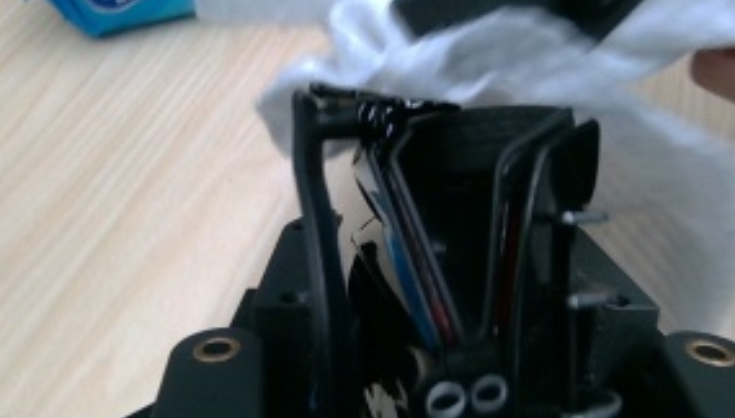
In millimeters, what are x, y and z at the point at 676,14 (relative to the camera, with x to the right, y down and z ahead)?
(55, -34, 98)

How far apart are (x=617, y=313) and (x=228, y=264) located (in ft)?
0.557

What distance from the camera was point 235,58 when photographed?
27.9 cm

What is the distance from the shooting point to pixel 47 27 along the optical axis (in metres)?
0.303

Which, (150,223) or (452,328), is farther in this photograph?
(150,223)

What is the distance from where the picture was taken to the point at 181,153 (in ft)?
0.810

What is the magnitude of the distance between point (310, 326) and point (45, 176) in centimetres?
22.2

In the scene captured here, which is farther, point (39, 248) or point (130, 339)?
point (39, 248)

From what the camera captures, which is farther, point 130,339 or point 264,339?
point 130,339

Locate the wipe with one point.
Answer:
(504, 52)

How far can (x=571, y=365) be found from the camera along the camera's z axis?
65 mm

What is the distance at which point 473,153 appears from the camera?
0.239 feet

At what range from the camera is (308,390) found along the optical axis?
0.241 feet

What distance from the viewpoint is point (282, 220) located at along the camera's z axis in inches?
8.80

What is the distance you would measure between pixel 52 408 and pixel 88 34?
0.195m

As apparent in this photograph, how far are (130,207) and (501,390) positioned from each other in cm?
20.6

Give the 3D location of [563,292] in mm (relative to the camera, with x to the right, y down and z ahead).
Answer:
(24, 10, 67)

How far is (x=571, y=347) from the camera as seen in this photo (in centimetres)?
6.5
